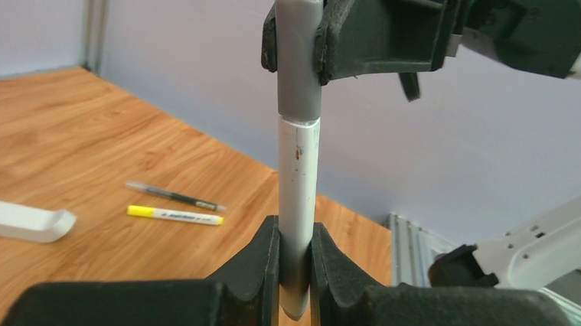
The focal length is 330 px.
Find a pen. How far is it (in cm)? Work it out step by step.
Location: (137, 210)
Opposite edges: (127, 209), (223, 221)
Span in pixels = √((223 - 127)² + (221 - 209)²) = 97 px
Real span ≈ 12.3 cm
Depth = focal length · real span / span in pixels = 330 · 12.3 / 97 = 41.8 cm
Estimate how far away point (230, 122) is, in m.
0.707
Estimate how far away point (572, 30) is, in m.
0.188
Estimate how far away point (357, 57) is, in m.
0.096
